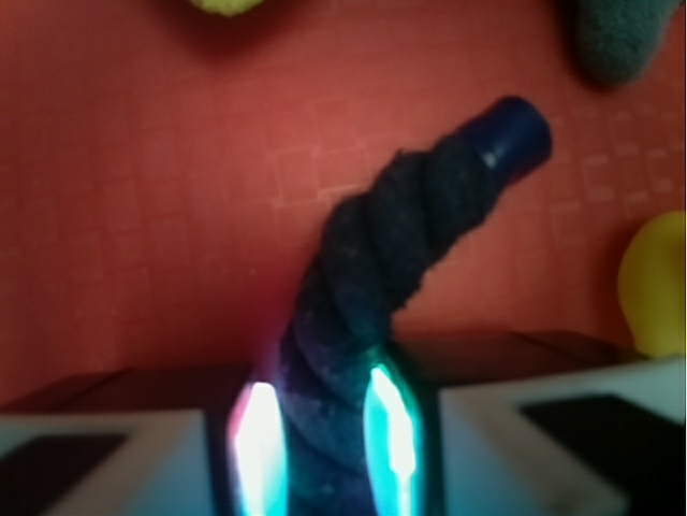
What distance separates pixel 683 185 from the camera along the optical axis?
3.05 inches

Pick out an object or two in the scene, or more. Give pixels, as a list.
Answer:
- rope (398, 259)
